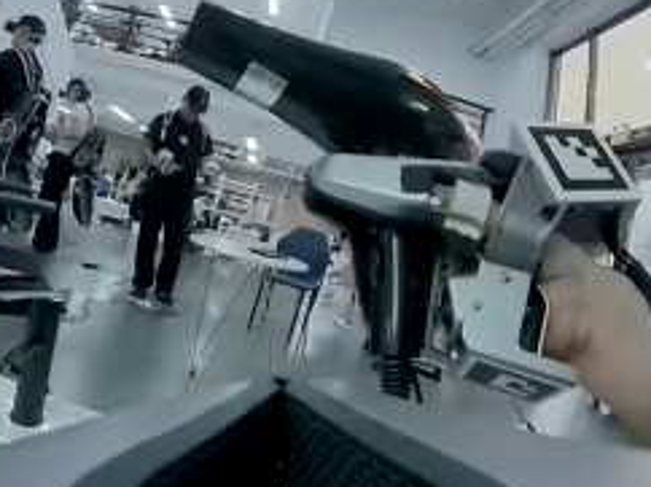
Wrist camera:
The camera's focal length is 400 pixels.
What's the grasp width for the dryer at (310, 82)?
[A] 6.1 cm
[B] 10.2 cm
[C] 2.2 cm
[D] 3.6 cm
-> [A] 6.1 cm
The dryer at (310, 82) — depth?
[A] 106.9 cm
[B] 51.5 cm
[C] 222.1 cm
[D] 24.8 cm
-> [D] 24.8 cm
